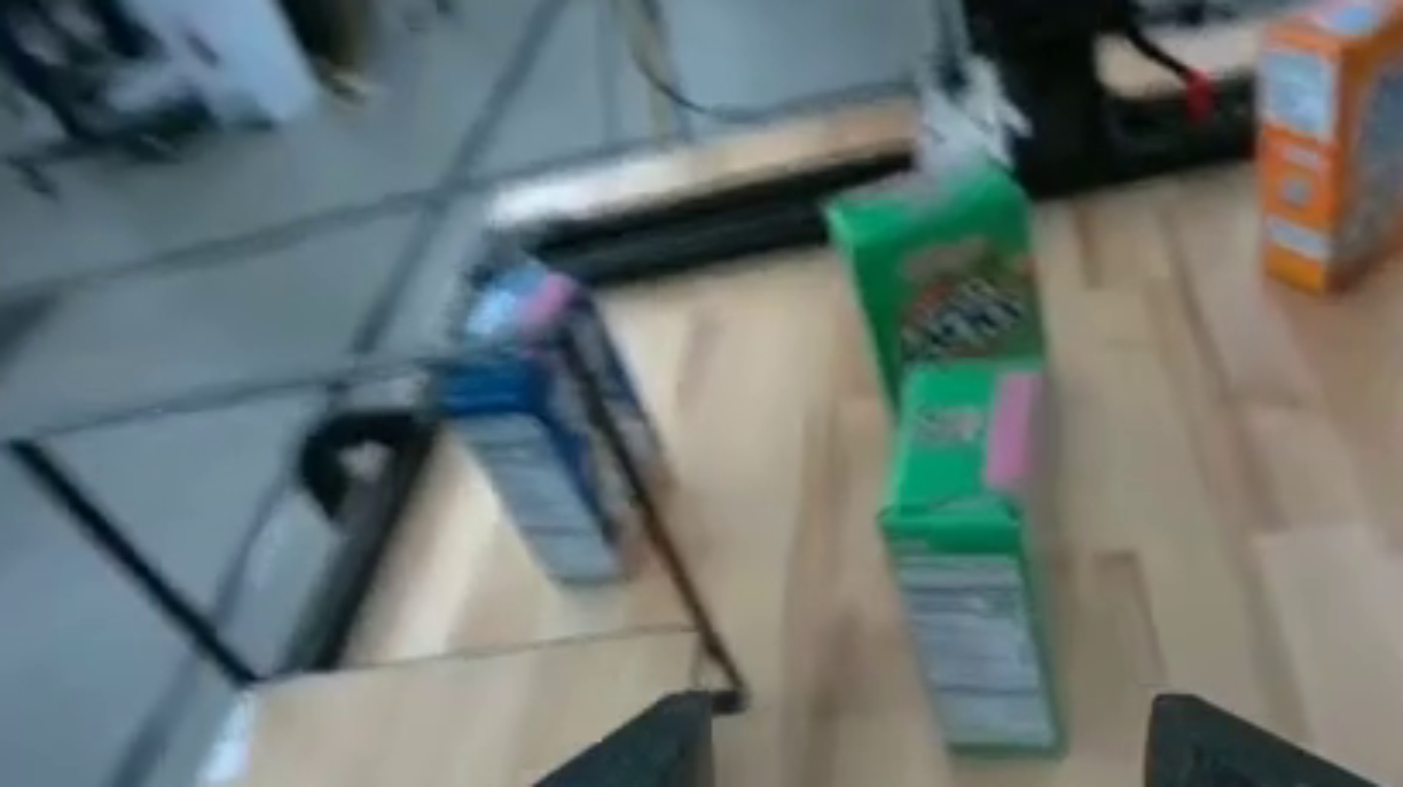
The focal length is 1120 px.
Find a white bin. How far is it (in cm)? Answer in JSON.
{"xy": [252, 77], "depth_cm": 371.6}
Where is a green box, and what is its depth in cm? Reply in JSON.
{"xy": [964, 520], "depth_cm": 30.9}
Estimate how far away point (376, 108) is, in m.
3.718
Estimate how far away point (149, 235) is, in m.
3.398
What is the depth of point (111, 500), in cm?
236.0
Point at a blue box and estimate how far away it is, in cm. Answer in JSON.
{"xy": [514, 400], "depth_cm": 43.2}
